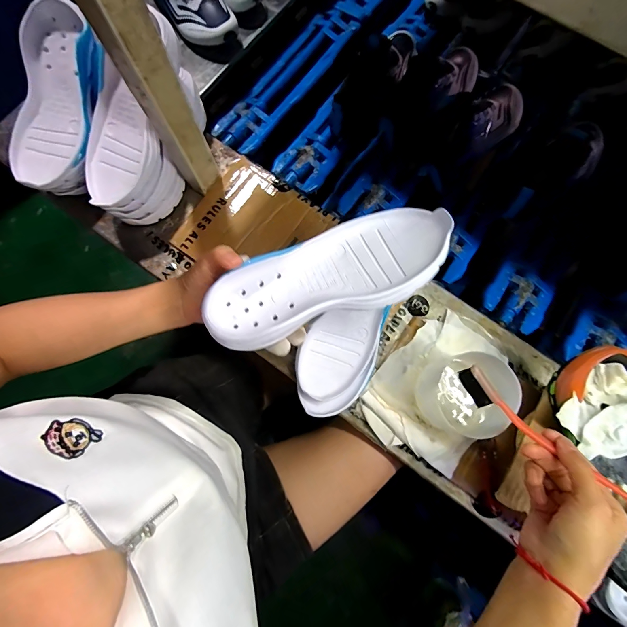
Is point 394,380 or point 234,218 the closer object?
point 394,380

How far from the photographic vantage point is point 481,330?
0.459 meters

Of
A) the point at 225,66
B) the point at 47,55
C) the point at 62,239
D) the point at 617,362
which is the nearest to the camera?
the point at 617,362

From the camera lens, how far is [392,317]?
1.499ft

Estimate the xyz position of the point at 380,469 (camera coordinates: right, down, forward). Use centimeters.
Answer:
(9.6, 22.5, 45.9)

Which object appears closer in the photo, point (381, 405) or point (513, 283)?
point (381, 405)

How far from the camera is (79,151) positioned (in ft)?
1.444

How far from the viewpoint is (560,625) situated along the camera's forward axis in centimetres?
23.6

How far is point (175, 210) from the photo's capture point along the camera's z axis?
0.490 m

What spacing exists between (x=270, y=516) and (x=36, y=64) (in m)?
0.688

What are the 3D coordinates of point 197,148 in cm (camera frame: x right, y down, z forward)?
(-15.6, -22.1, 42.8)

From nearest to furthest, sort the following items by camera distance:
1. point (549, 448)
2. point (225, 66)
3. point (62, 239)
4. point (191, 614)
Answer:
point (191, 614) → point (549, 448) → point (225, 66) → point (62, 239)

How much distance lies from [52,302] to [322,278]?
0.926 feet

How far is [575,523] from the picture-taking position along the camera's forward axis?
0.820 feet

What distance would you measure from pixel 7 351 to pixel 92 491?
20.2cm

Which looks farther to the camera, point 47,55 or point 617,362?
point 47,55

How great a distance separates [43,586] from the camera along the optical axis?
0.513ft

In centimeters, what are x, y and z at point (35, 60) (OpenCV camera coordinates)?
(-36.8, -33.4, 42.2)

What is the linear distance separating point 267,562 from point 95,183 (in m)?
0.569

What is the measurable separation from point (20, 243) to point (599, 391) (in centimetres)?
186.8

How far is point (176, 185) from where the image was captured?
18.50 inches

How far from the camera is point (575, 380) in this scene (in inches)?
13.45

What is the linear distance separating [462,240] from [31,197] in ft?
5.268
